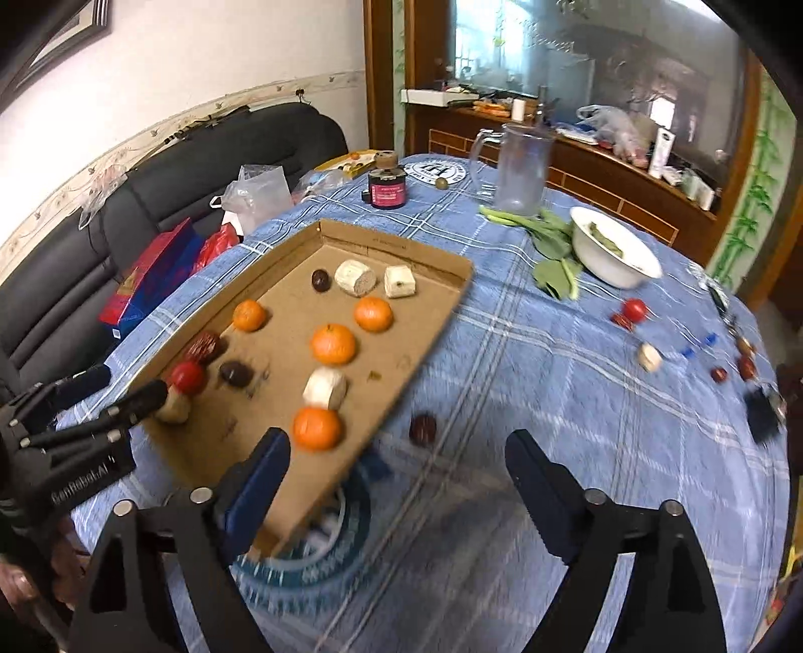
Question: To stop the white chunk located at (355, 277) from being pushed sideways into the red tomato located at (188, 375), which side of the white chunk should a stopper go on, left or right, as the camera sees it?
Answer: left

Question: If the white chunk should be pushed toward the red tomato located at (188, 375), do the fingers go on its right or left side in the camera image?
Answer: right

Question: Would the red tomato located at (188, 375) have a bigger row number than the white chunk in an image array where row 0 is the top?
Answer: yes

